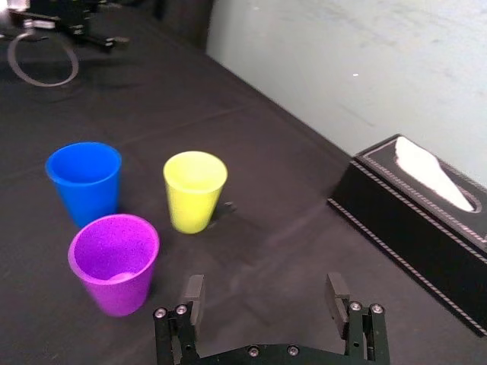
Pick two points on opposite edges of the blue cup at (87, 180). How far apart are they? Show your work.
True size ≈ 6.1 cm
Opposite edges: (58, 192), (120, 167)
Size in the image = √((120 − 58)² + (192 − 167)²) = 67 px
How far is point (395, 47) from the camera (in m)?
0.675
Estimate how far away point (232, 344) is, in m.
0.281
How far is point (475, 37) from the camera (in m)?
0.568
